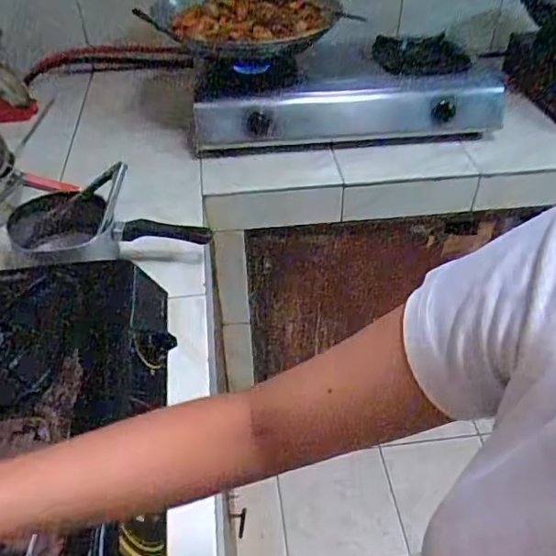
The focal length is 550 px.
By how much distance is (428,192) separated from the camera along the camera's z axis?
46.43 inches

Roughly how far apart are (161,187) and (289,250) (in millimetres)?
314

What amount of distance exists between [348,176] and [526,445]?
956mm

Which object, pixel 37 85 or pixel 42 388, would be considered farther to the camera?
pixel 37 85

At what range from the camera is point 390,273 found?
1323mm

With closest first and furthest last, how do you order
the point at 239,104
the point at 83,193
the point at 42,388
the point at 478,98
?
the point at 42,388 < the point at 83,193 < the point at 239,104 < the point at 478,98

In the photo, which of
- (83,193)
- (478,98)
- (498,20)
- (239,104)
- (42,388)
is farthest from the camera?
(498,20)

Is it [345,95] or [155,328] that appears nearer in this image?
[155,328]

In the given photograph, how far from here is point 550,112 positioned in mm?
1252

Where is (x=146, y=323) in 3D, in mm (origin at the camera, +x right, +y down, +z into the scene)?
(-174, 60, 722)

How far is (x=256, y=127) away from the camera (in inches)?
45.06

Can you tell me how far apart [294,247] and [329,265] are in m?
0.109

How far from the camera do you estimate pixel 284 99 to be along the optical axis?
117.5 cm

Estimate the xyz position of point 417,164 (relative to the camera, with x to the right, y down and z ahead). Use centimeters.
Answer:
(29.6, -24.0, 116.0)

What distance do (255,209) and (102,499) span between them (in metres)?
0.875

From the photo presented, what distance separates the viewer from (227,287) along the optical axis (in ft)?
4.255

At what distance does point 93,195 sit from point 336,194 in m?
0.487

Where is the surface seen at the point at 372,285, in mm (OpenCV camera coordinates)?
(231, 19, 1347)

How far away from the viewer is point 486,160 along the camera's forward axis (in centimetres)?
117.7

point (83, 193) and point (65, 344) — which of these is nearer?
point (65, 344)

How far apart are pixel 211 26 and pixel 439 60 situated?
524mm

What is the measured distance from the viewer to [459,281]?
291 millimetres

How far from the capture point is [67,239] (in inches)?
38.16
